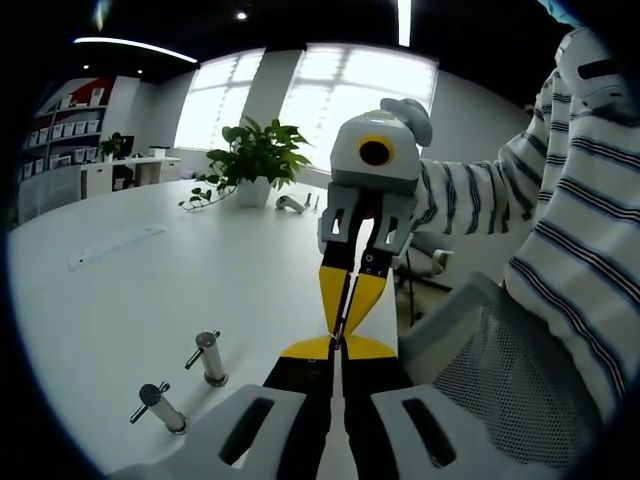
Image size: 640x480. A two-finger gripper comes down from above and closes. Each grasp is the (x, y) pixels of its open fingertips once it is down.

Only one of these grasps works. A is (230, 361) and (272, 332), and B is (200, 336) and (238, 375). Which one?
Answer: B

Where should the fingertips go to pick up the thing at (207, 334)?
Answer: [[193, 340], [223, 383]]

